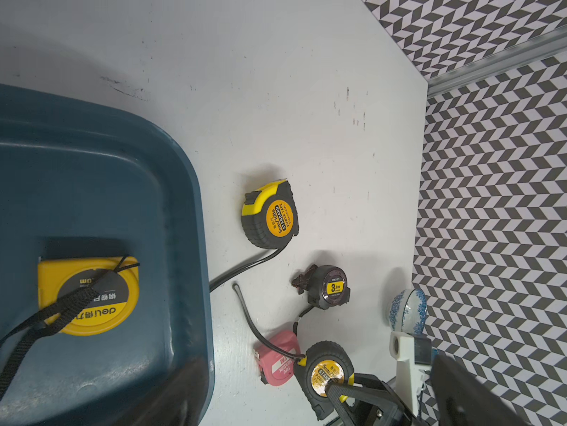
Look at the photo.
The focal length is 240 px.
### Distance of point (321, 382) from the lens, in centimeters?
28.3 cm

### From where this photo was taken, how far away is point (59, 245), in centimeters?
20.2 cm

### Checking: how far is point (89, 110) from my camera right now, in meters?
0.167 m

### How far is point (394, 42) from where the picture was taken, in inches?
21.6 in

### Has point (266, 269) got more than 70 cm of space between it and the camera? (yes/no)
No

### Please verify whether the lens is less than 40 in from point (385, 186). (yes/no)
Yes

